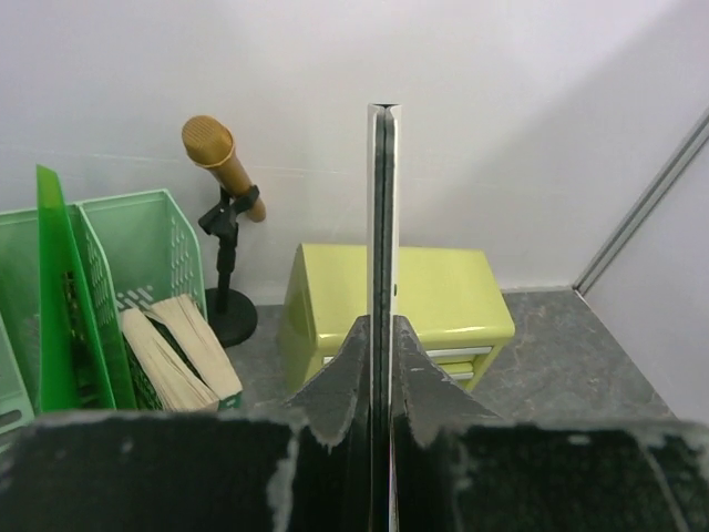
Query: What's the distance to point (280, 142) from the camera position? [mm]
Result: Close to 641 mm.
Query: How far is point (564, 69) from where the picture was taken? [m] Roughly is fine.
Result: The camera is 0.67 m from point (564, 69).
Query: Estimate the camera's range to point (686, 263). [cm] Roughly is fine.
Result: The camera is 86 cm from point (686, 263).
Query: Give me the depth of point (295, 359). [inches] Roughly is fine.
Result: 25 in or so.
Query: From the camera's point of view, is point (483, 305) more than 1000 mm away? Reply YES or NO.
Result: NO
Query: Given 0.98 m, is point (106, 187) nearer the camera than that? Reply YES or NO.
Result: YES
